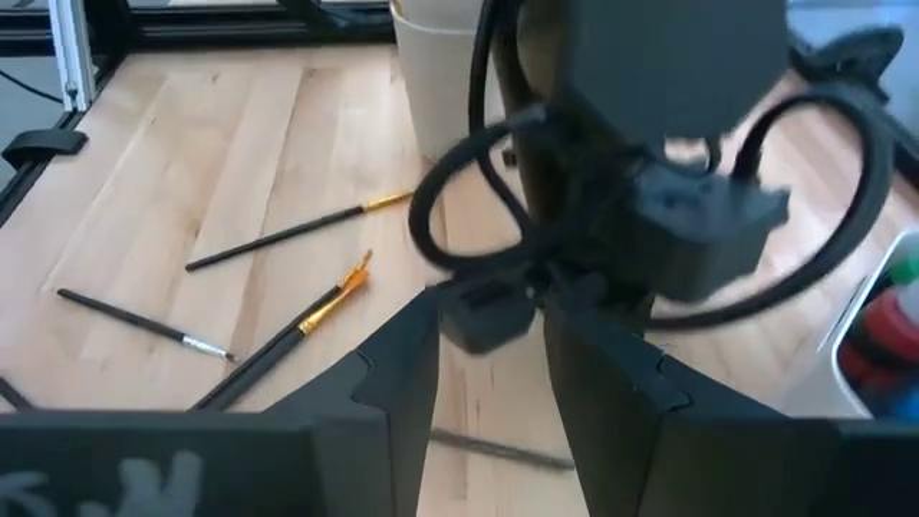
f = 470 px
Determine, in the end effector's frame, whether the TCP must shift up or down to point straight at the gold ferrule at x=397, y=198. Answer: down
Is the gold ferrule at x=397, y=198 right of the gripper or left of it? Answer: left
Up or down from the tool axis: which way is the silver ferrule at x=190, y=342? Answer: down
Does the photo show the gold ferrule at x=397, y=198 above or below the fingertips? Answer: Above.
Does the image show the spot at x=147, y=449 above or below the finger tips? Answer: Below.
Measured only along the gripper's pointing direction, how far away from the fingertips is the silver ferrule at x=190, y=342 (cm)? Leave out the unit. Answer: 15.3
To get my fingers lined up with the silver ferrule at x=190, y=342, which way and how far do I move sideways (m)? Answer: left by 0.174
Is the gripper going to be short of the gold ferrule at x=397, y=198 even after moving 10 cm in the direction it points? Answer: Yes.
